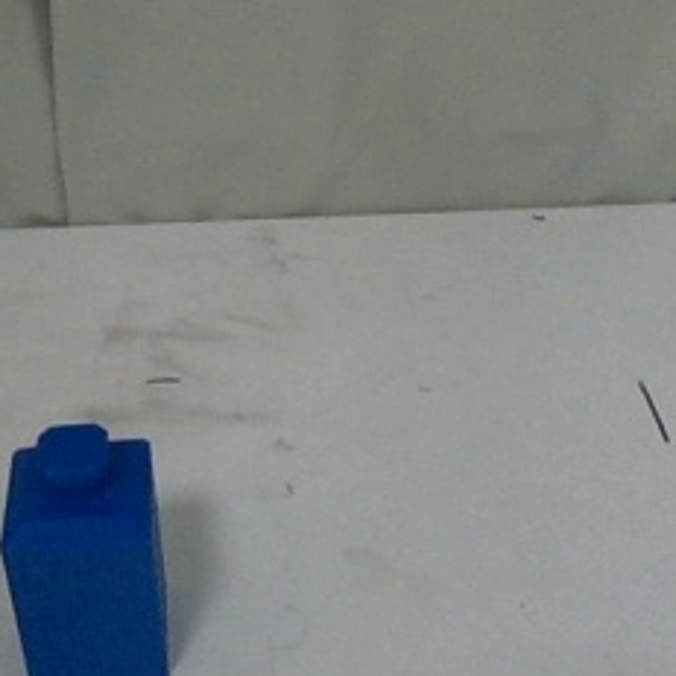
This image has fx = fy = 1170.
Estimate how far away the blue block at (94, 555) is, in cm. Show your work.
Physical size ≈ 4.6 cm
Opposite edges: (6, 565), (160, 549)
Apparent size = sqrt((160 - 6)^2 + (565 - 549)^2) = 155 px
Distance = focal length * physical size / apparent size = 1170 * 4.6 / 155 = 34.7 cm
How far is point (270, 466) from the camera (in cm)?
46.8
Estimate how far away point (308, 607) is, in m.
0.406
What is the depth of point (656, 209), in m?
0.629
